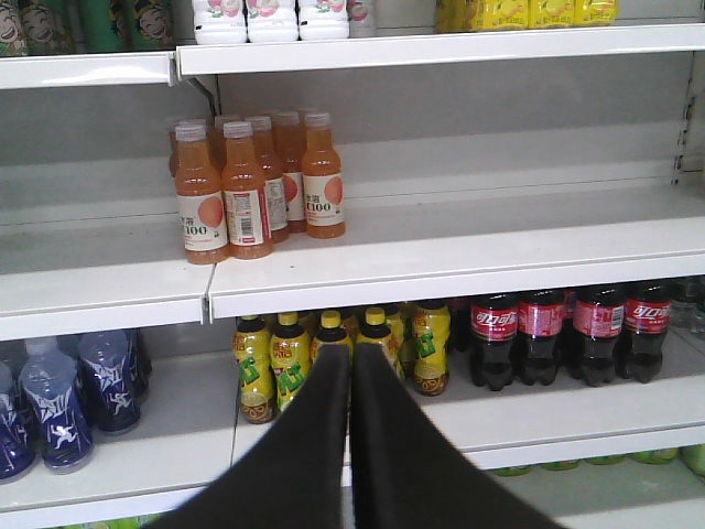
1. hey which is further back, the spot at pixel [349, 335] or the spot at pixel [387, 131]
The spot at pixel [387, 131].
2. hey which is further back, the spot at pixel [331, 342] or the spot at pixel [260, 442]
The spot at pixel [331, 342].
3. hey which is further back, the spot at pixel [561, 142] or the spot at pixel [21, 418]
The spot at pixel [561, 142].
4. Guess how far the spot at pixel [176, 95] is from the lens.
Around 37.4 inches.
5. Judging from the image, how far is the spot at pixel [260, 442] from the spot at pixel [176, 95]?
Around 38.0 inches.
